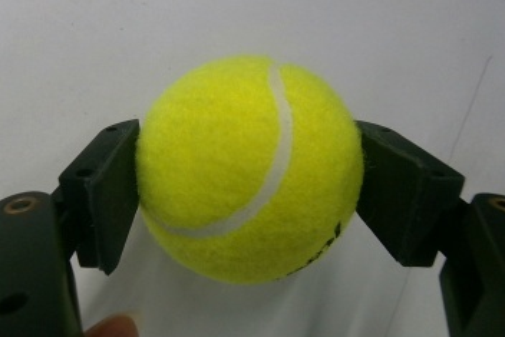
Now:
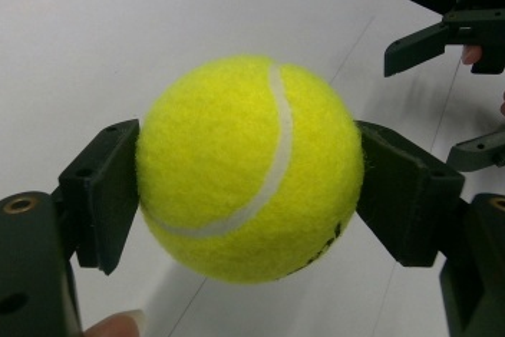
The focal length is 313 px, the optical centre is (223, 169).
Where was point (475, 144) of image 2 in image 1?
moved
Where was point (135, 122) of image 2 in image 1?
on the gripper
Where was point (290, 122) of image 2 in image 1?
moved
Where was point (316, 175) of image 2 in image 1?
moved
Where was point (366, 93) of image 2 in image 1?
hidden
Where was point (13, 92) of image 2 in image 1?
out of view
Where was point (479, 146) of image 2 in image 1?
moved
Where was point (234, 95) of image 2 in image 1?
moved
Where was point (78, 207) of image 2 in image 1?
on the gripper
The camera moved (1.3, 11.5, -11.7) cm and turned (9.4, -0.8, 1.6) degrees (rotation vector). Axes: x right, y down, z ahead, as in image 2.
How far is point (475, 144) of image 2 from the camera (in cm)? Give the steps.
Same point in image 1: it moved, so can't triangulate
Estimated depth ≈ 16.1 cm
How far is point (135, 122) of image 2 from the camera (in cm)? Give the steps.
Same point in image 1: it moves with the camera, so can't triangulate
Estimated depth ≈ 10.2 cm
